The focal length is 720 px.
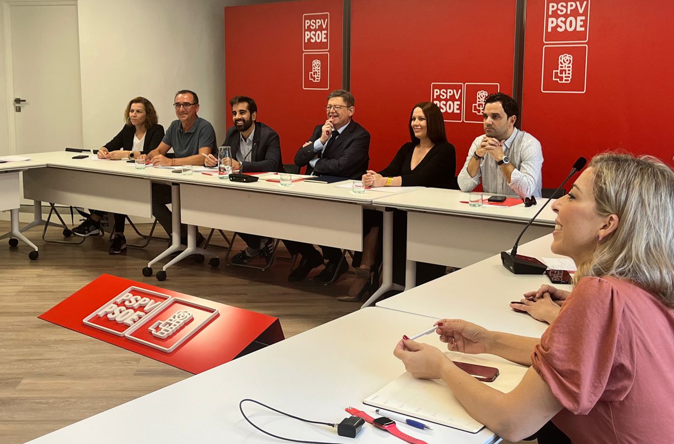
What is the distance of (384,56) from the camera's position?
6305 mm

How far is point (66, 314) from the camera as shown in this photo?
269 centimetres

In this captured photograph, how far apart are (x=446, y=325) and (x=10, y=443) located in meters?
1.86

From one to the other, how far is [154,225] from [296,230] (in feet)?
7.47

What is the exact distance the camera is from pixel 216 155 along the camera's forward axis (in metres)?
6.19

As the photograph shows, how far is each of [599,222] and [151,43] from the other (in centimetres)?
665

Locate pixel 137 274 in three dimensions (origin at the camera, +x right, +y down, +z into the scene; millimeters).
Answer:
(-1441, 377, 5154)

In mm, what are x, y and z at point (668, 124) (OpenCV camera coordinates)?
(2294, -679, 4995)

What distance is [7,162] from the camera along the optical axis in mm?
5683

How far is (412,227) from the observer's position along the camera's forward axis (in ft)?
13.5

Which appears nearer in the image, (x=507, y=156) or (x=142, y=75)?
(x=507, y=156)

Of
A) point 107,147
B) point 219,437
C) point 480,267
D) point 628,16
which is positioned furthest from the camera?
point 107,147

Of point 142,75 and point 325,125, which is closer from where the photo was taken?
point 325,125

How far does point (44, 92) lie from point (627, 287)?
7231 millimetres

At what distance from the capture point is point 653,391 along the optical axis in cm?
131

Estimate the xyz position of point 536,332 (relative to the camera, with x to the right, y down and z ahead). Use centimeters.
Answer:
(56, 31, 206)

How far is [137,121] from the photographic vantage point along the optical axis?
19.7ft

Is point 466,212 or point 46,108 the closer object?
point 466,212

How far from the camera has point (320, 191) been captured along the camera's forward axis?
4.36 metres

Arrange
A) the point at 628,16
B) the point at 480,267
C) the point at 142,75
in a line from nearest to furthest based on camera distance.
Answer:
1. the point at 480,267
2. the point at 628,16
3. the point at 142,75

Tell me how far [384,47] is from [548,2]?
1504mm

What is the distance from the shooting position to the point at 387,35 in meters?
6.25

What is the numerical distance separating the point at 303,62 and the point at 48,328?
12.6 ft
